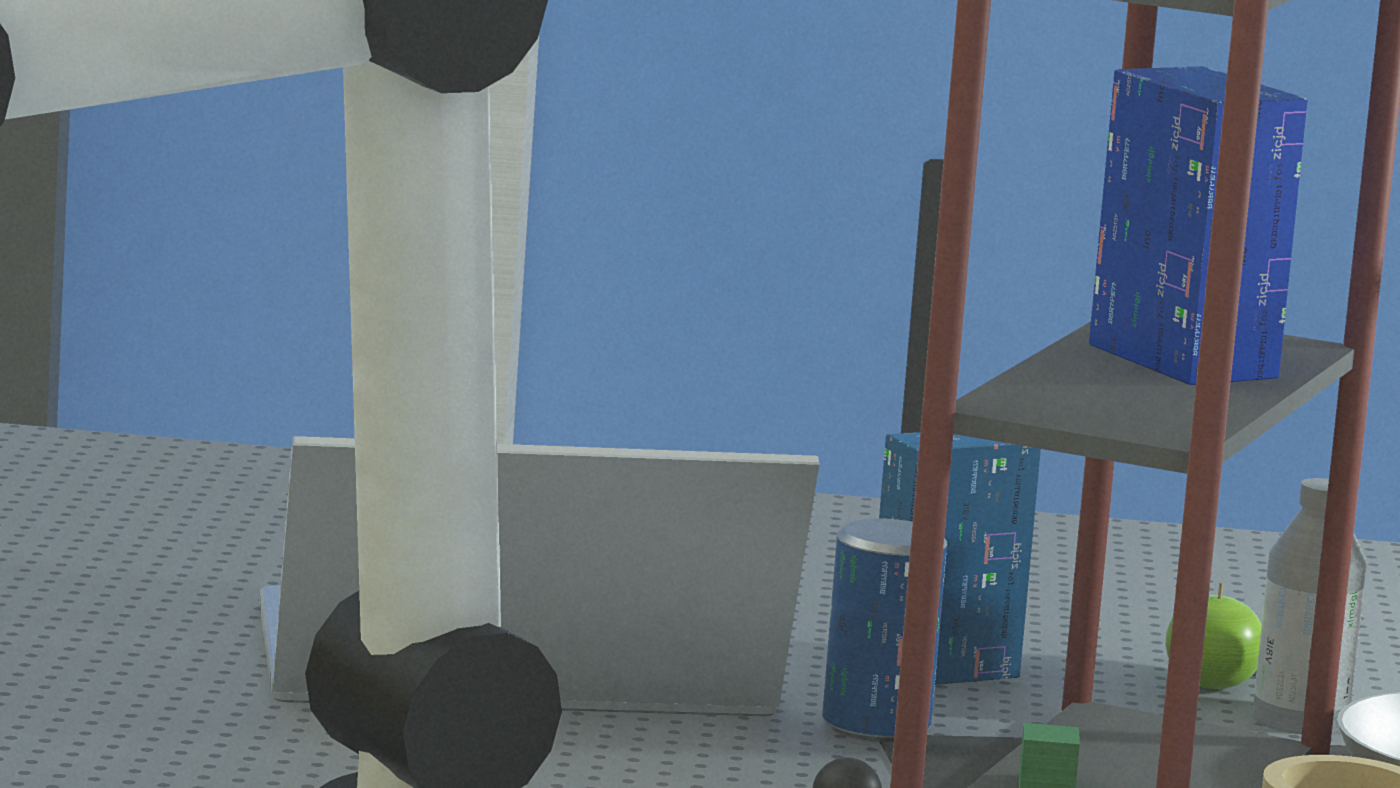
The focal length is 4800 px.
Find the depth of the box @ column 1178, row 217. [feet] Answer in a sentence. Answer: It's roughly 8.8ft from the lens.
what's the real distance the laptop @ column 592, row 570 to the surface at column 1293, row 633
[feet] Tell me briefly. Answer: Straight line: 1.5ft.
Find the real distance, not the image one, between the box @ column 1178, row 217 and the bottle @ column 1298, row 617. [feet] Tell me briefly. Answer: Estimated: 1.1ft.
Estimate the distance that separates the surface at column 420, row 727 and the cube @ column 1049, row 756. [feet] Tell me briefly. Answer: Straight line: 1.4ft.
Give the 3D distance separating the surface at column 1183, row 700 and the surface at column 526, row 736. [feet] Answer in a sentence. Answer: My estimate is 1.2ft.
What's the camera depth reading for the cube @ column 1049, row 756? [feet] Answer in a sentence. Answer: The depth is 9.0ft.
